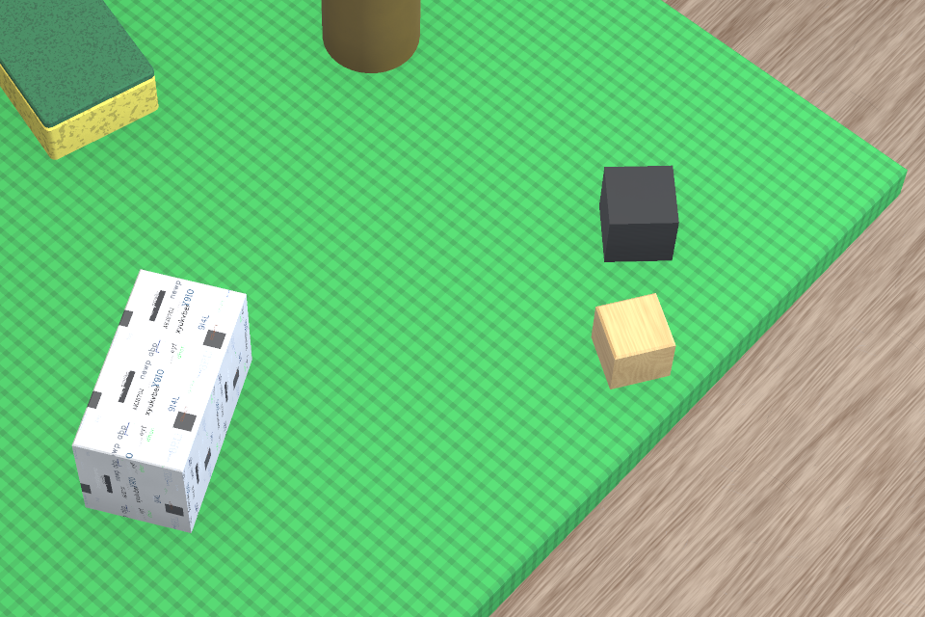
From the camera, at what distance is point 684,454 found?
226.0 cm

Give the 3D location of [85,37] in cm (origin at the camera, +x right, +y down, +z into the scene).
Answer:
(-22.8, -16.4, 148.8)

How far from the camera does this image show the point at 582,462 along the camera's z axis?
1.389 meters

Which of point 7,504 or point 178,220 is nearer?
point 7,504

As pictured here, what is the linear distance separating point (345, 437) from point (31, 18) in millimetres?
332

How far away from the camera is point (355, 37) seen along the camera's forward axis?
1499 mm

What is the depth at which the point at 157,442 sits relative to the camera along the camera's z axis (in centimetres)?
130.5

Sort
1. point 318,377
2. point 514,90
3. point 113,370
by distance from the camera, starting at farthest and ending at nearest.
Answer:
point 514,90
point 318,377
point 113,370

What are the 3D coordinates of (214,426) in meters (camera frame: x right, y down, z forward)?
(-0.136, 0.065, 1.353)

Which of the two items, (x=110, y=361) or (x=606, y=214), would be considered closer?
(x=110, y=361)

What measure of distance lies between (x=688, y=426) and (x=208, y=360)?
3.306ft

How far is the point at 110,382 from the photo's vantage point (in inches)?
52.11

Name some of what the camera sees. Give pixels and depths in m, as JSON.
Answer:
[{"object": "box", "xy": [164, 401], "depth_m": 1.318}]

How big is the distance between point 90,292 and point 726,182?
38.7 cm

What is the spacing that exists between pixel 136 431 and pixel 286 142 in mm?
262

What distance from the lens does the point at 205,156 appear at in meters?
1.492

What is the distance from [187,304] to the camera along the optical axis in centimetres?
135.1

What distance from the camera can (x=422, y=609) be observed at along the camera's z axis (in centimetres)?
133.8
